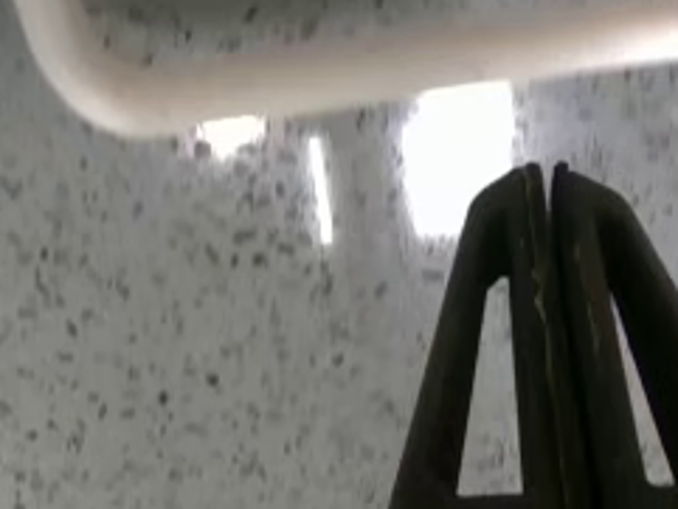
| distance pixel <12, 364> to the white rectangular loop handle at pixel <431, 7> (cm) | 12 |
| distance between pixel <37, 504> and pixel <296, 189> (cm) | 10 |
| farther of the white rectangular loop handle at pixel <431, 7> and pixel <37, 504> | pixel <37, 504> |
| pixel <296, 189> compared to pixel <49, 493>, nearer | pixel <296, 189> |
